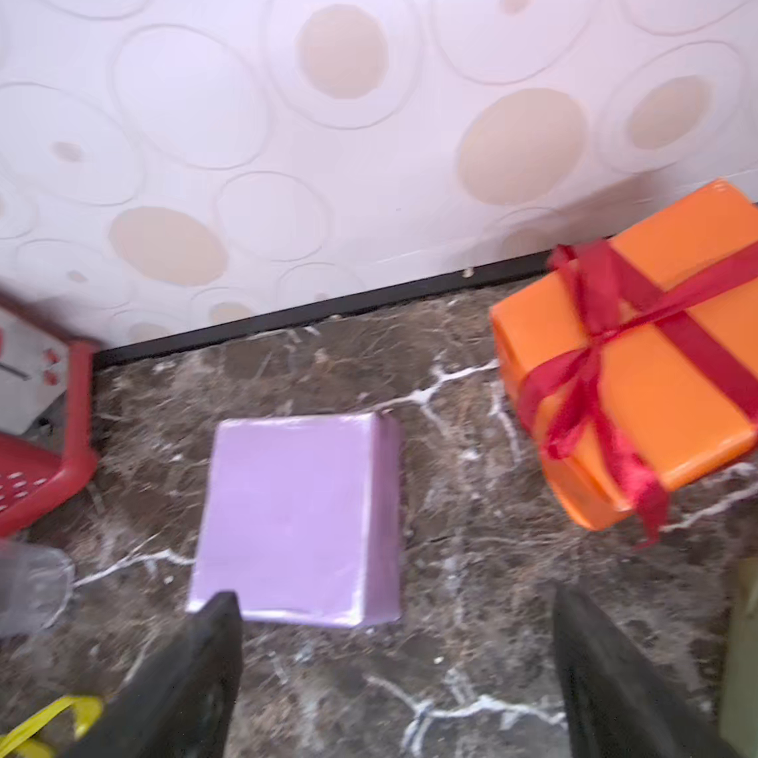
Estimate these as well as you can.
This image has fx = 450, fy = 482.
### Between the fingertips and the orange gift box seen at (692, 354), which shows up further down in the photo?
the fingertips

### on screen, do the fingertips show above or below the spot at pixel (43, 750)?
above

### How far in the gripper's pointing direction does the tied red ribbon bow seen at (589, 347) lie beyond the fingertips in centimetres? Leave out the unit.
17.7

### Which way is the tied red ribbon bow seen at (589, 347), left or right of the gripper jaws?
right

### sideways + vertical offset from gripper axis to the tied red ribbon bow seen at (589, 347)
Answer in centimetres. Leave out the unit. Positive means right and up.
11.3, -2.6

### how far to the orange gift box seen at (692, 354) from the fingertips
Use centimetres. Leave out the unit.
23.5

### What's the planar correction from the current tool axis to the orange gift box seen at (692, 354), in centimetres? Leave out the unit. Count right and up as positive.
16.6, -2.4

